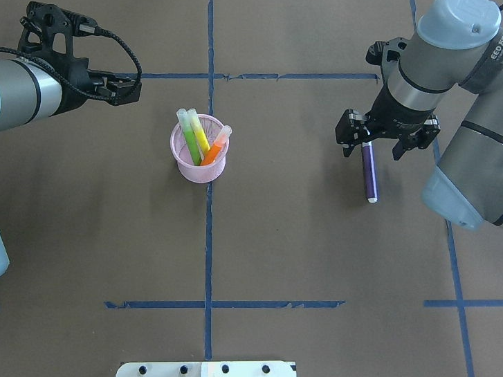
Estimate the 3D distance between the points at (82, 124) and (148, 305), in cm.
33.0
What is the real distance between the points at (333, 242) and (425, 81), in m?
0.320
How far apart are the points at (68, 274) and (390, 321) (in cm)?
51.1
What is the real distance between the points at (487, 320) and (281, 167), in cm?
39.7
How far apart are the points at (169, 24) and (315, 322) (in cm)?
59.0
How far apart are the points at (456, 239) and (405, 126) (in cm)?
25.1
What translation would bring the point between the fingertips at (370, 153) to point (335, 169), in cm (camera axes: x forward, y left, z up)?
2.3, 5.4, -2.8
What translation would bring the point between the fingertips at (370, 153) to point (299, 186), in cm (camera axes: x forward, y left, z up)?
1.2, 11.7, -5.6
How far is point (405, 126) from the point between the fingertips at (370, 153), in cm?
14.2
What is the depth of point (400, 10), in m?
0.951
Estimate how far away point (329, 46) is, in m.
0.928
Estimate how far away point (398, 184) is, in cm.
82.7
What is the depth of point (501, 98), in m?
0.541
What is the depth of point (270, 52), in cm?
92.2
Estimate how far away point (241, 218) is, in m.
0.802
